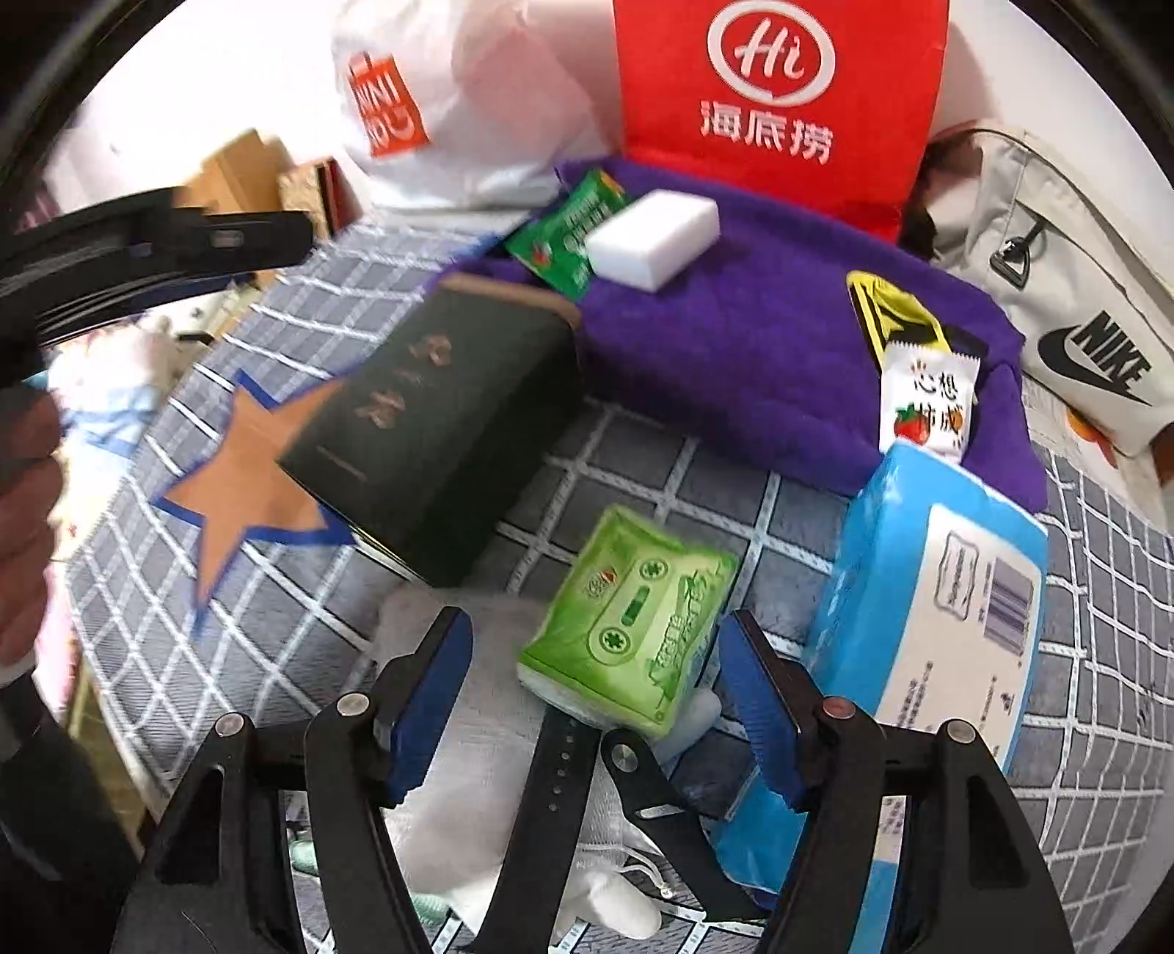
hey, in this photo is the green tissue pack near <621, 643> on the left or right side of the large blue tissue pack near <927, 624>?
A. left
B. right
A

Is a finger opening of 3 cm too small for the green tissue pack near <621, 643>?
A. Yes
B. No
A

